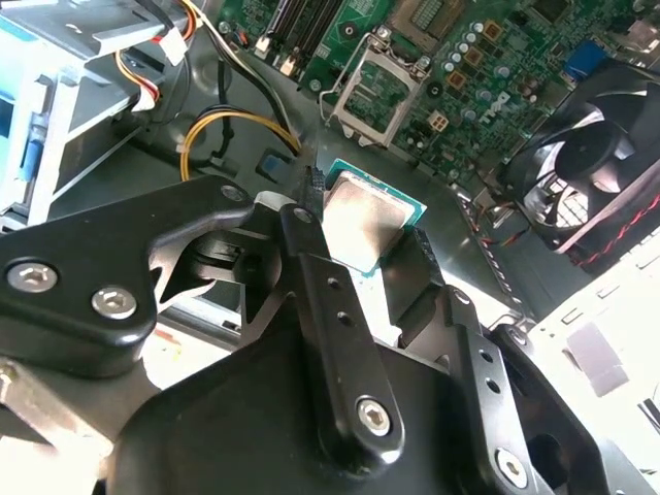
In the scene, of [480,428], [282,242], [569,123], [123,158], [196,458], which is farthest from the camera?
[123,158]

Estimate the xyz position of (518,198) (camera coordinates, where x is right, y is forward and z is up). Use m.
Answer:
(0.120, 0.258, 0.029)

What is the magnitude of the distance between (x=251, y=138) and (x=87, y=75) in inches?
4.82

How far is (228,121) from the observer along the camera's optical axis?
32.3 cm

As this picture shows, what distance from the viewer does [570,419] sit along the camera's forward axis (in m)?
0.095

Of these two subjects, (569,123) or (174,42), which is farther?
(569,123)

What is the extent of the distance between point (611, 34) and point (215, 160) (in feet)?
0.981

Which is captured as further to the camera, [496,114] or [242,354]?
[496,114]

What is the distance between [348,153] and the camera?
27.1cm

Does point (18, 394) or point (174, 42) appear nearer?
point (18, 394)

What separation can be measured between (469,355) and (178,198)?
0.077 metres

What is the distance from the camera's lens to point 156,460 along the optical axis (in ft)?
0.170

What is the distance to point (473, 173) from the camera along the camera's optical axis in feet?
1.101

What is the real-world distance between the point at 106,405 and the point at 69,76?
147 mm

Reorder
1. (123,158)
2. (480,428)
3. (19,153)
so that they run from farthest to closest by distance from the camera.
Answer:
(123,158)
(19,153)
(480,428)

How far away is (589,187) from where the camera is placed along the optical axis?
217 mm

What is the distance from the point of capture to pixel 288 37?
10.83 inches

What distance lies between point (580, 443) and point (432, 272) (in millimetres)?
59

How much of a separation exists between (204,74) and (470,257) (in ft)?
0.759

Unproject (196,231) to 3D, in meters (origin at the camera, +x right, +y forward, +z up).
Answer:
(-0.031, 0.094, 0.003)

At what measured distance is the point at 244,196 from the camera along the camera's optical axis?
0.110 meters

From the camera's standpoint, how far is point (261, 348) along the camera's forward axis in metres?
0.075

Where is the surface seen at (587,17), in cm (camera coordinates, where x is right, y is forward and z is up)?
(17.3, 27.0, 15.2)
